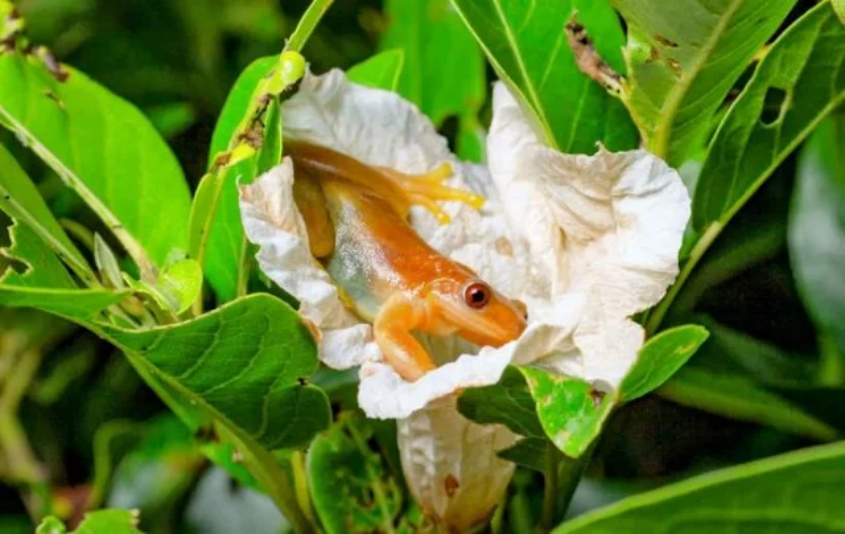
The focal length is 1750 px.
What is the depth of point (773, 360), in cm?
32.9
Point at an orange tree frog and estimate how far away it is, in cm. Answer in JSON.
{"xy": [394, 255], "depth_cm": 23.4}
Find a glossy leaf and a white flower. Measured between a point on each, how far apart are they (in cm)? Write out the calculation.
Glossy leaf: at (239, 369), depth ≈ 22.8 cm
White flower: at (510, 242), depth ≈ 24.1 cm
Offset across the image ≈ 4.0 cm
Depth offset = 24.1 - 22.8 = 1.3 cm
Distance = √(offset across the image² + depth offset²) = √(4.0² + 1.3²) = 4.2 cm
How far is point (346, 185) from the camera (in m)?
0.242
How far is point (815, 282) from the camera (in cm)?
31.2
